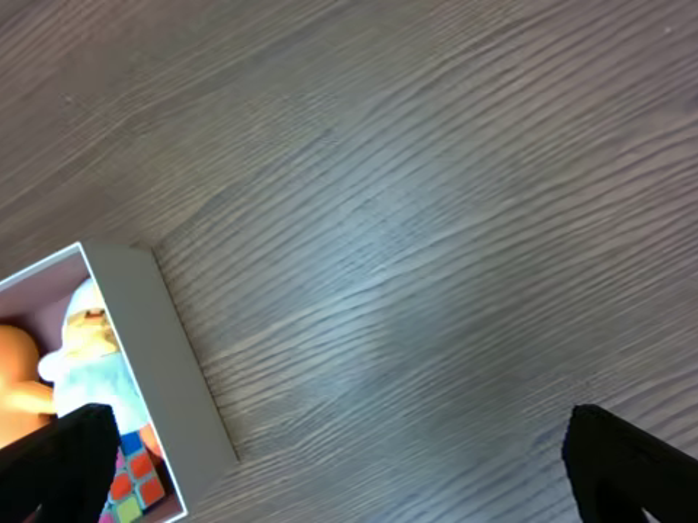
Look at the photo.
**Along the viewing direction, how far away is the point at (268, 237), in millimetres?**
About 388 mm from the camera.

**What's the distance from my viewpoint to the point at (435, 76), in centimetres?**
Depth: 37.7 cm.

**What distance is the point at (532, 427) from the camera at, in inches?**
13.9 in from the camera.

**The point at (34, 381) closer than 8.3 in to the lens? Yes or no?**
No.

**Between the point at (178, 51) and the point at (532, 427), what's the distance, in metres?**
Close to 0.425 m.

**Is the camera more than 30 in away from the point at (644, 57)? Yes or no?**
No.

